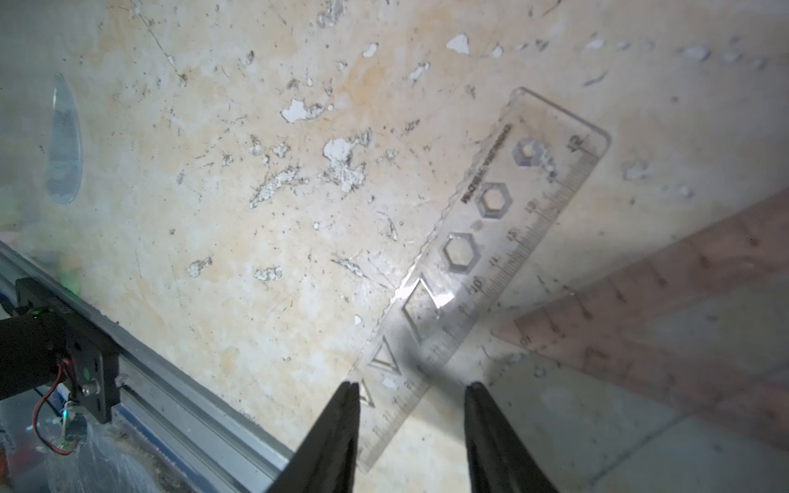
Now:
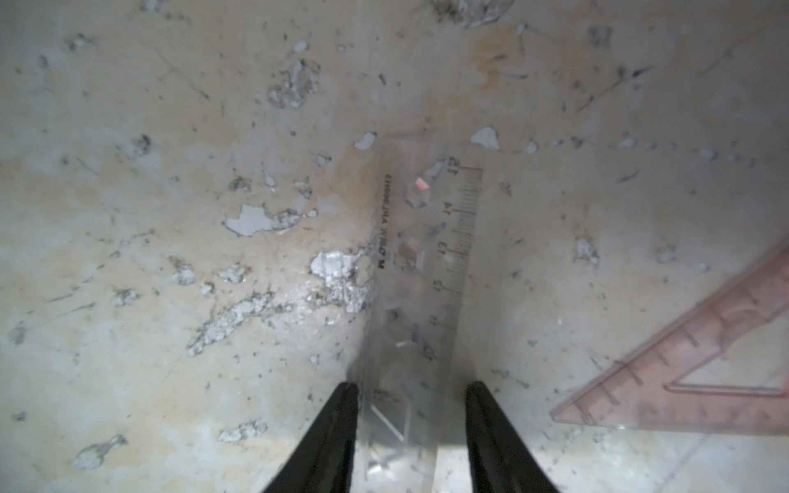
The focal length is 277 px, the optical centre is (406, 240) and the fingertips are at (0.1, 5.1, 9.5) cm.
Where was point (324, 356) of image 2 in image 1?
[322, 225]
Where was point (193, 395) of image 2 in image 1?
[247, 238]
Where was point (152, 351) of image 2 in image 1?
[233, 201]
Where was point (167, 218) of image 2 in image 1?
[254, 107]
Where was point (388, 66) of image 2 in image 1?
out of view
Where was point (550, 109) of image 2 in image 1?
[518, 14]
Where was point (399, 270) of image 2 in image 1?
[381, 159]
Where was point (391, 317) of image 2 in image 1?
[370, 200]
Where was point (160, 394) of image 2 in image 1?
[232, 233]
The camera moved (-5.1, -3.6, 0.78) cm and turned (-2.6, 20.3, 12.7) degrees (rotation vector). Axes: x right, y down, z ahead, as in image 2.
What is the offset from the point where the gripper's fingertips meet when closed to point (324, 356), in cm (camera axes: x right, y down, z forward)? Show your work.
Same point in image 1: (322, 225)
Lens distortion: small
Without the rotation = (322, 225) rotated by (2.6, -20.3, -12.7) degrees = (193, 243)
Parallax in x = 193 - 324 = -131 px
Pixels from centre = 193 - 406 = -213 px
Depth = (focal length * move right - pixels from centre * move ahead) / parallax = (277 * (-5.1) - (-213) * 0.78) / (-131) = (-1412.7 - (-166.14)) / (-131) = -1246.56 / (-131) = 9.5 cm
Right of the camera: about -2.9 cm
Down from the camera: about 3.7 cm
Offset = (right, down, depth) - fingertips = (-2.9, 3.7, 9.5) - (0.1, 5.1, 9.5) = (-3.0, -1.4, 0.0) cm
If I closed now, would that point be between the fingertips? maybe
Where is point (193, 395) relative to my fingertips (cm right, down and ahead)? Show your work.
Same point in image 1: (247, 238)
Lens distortion: small
Without the rotation = (247, 238) rotated by (2.6, -20.3, -12.7) degrees = (79, 283)
Parallax in x = 79 - 193 = -114 px
Pixels from centre = 79 - 406 = -327 px
Depth = (focal length * move right - pixels from centre * move ahead) / parallax = (277 * (-5.1) - (-327) * 0.78) / (-114) = (-1412.7 - (-255.06)) / (-114) = -1157.64 / (-114) = 10.2 cm
Right of the camera: about -7.9 cm
Down from the camera: about 5.4 cm
Offset = (right, down, depth) - fingertips = (-7.9, 5.4, 10.2) - (0.1, 5.1, 9.5) = (-8.0, 0.3, 0.7) cm
If I closed now, would that point be between the fingertips? no
